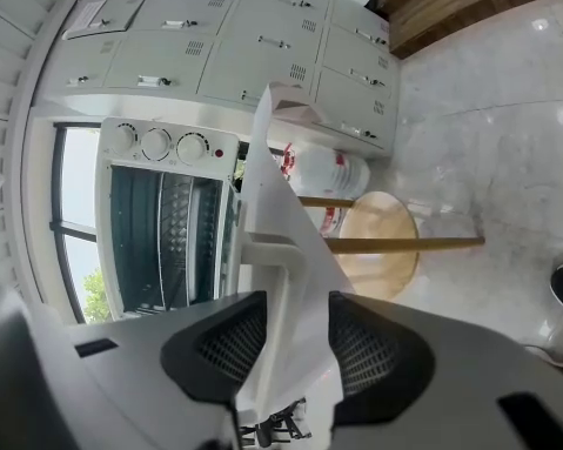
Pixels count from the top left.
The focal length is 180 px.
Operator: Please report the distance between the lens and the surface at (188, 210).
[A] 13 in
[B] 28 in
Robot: A
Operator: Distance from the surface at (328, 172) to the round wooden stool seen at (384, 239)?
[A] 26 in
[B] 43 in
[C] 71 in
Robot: A
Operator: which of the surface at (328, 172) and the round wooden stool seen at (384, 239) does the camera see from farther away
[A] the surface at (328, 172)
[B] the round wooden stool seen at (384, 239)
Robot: A
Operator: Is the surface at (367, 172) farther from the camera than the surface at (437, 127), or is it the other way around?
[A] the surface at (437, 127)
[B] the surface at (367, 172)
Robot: B
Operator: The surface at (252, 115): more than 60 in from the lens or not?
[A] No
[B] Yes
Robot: A
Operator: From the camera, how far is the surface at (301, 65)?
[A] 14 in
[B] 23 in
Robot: B
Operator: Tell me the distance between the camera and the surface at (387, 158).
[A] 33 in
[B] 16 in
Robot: A
